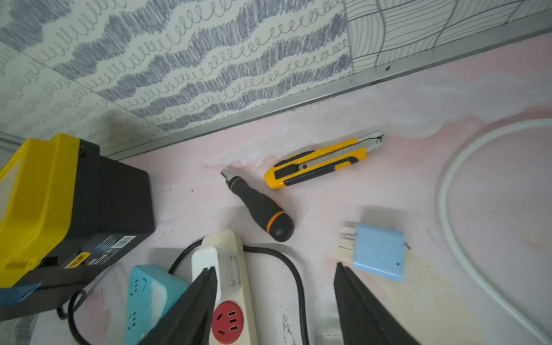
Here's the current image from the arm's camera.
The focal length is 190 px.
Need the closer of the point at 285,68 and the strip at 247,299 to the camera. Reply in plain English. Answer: The strip at 247,299 is closer to the camera.
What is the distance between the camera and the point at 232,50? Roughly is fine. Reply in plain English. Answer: Approximately 27 cm.
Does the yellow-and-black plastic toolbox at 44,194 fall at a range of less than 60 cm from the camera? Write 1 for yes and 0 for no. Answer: 1
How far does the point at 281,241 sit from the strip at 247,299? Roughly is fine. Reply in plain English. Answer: Around 8 cm, point to point.
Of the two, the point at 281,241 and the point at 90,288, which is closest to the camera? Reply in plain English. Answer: The point at 281,241, it seems.
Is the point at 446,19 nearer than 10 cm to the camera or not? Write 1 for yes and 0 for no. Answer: 0
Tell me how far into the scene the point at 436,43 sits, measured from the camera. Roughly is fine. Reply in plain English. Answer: Looks like 25 cm.
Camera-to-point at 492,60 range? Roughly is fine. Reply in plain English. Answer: About 21 cm.
